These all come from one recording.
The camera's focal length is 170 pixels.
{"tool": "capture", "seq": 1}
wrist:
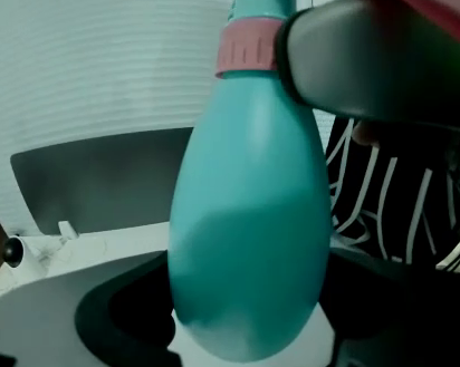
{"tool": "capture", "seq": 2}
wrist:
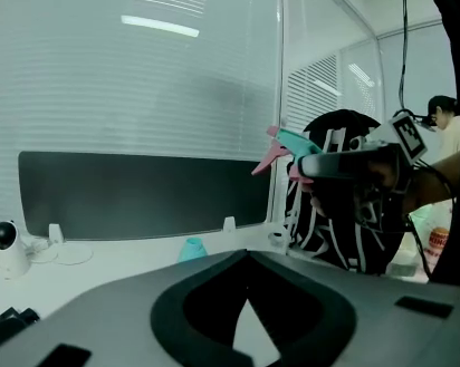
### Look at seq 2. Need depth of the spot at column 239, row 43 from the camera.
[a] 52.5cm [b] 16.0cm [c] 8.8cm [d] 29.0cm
[a]

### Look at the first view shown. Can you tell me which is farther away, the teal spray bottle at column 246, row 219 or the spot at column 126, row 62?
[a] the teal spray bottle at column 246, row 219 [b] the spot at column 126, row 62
[b]

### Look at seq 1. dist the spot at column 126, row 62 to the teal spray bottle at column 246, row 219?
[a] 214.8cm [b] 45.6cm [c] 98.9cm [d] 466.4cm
[b]

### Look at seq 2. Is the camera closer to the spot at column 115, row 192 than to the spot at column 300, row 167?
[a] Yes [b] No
[b]

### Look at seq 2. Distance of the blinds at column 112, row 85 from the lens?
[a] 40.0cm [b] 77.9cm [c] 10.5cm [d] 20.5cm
[a]

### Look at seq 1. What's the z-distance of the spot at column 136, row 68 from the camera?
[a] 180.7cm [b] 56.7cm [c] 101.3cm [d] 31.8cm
[d]

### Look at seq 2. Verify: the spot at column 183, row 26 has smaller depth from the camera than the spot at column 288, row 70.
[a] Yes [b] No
[a]

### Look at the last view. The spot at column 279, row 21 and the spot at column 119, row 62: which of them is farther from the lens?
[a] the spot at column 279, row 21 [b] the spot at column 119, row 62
[a]

